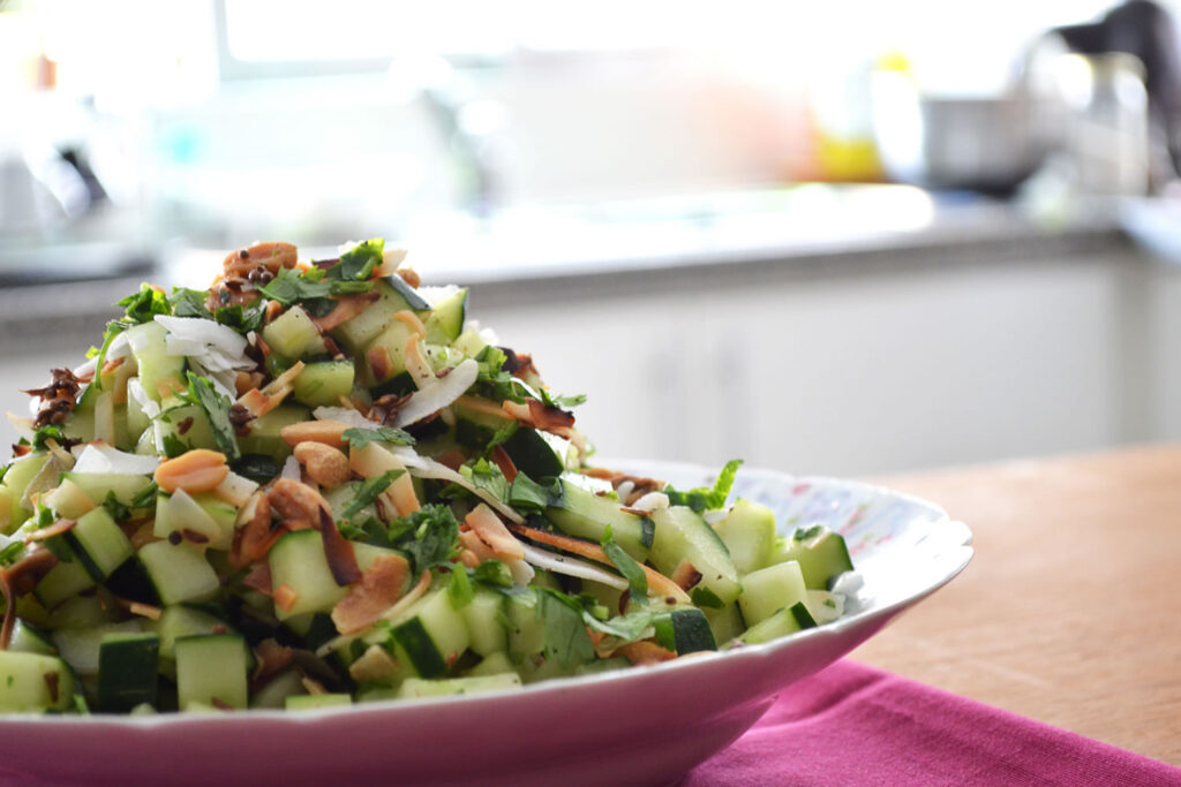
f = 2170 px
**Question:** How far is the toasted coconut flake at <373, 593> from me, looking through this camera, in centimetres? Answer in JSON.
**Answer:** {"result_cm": 44}

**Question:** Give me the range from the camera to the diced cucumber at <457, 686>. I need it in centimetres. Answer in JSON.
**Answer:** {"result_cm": 42}

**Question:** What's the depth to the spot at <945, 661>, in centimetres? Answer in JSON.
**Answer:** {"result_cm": 59}

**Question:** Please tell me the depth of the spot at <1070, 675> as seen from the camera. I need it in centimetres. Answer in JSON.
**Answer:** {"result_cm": 57}

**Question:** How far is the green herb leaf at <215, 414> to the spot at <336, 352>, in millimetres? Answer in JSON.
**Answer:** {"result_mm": 38}

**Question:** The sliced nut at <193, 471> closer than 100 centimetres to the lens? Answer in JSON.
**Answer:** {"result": true}

